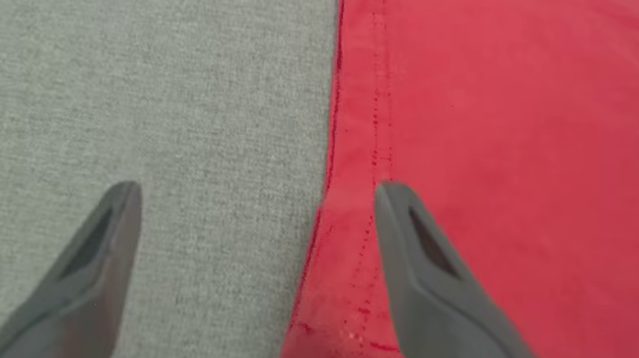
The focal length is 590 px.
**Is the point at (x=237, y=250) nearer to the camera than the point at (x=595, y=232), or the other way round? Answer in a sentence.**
Between the point at (x=595, y=232) and the point at (x=237, y=250), the lens is nearest to the point at (x=237, y=250).

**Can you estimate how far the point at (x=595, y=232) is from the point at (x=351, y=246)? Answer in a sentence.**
The 3D distance between the point at (x=351, y=246) and the point at (x=595, y=232) comes to 0.073 m.

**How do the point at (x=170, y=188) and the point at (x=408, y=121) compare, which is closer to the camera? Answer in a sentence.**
Looking at the point at (x=170, y=188) and the point at (x=408, y=121), the camera sits closer to the point at (x=170, y=188).

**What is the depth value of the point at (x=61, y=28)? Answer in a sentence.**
In this image, the depth of the point at (x=61, y=28) is roughly 0.187 m.

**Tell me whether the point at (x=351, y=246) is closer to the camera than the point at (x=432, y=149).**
Yes.

